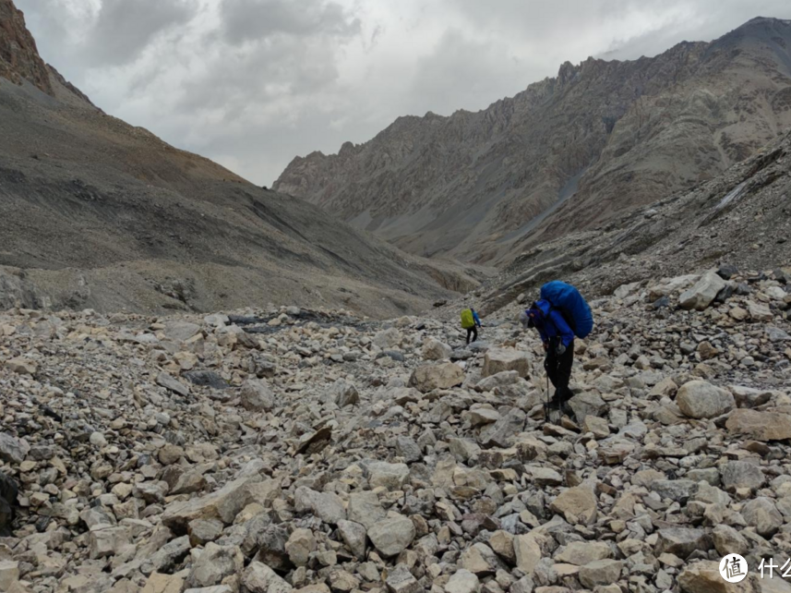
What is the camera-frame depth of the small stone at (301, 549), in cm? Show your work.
Edge pixels: (299, 528), (299, 566)
Real span across the view ≈ 27.1 cm
Span in pixels = 566 − 528 = 38 px
Focal length ≈ 630 px
Depth = focal length × real span ÷ span in pixels = 630 × 27.1 ÷ 38 = 449.3 cm
